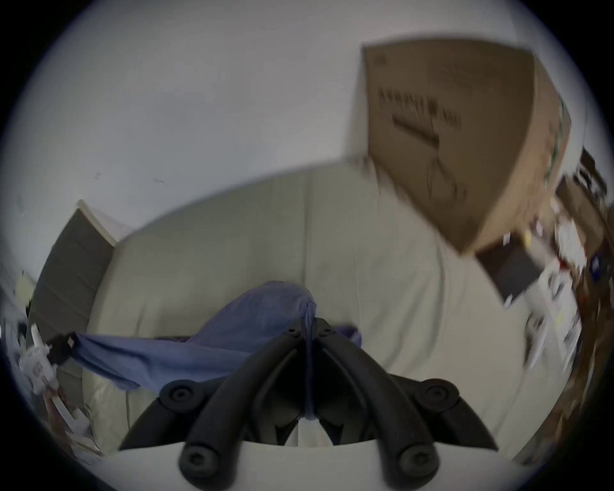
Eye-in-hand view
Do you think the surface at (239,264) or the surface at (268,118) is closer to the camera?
the surface at (239,264)
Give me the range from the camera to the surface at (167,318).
approx. 30.5 cm
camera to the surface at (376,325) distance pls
approx. 25.0 cm
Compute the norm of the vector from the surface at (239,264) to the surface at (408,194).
approx. 51.2 cm
